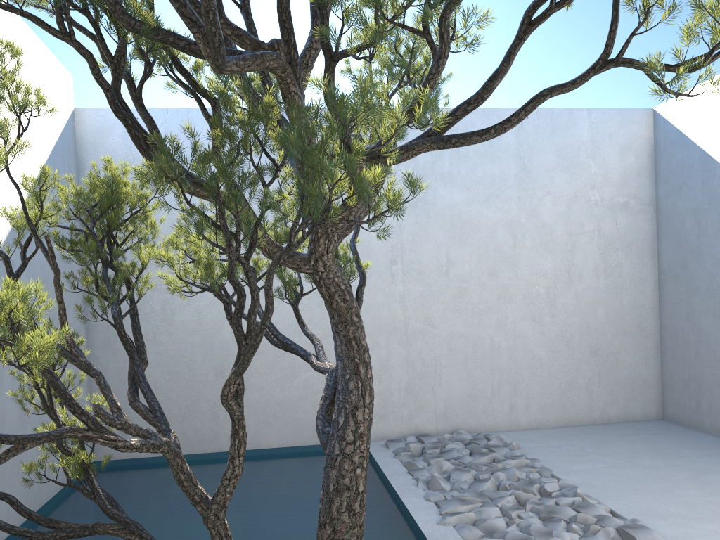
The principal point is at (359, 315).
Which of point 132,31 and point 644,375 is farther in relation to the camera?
point 644,375

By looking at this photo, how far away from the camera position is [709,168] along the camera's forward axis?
15.8 feet

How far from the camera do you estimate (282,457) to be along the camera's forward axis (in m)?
4.95

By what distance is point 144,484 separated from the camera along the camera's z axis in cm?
434

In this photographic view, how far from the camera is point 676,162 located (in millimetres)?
5196

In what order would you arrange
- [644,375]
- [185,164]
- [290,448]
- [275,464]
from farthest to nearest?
1. [644,375]
2. [290,448]
3. [275,464]
4. [185,164]

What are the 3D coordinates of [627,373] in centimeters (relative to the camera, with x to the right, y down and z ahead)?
(236, 52, 549)

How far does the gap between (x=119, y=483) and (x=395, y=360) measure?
2.30 meters

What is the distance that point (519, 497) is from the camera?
3522 mm

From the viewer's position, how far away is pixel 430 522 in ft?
10.7

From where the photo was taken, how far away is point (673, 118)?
205 inches

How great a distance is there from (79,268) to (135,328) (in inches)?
105

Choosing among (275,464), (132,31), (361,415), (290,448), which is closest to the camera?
(132,31)

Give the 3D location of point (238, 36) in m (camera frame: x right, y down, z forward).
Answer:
(-0.35, -0.80, 1.78)

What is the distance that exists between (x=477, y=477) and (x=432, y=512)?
693 mm

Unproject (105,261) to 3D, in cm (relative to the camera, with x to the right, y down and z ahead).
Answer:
(-101, -21, 246)

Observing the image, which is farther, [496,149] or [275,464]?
[496,149]

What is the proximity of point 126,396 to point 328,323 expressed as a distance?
1.69 meters

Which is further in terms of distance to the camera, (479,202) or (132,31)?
(479,202)

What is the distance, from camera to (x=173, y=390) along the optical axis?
4.95 metres

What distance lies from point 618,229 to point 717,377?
1.47m

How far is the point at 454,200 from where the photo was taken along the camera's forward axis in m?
5.25

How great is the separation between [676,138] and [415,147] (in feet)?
14.7
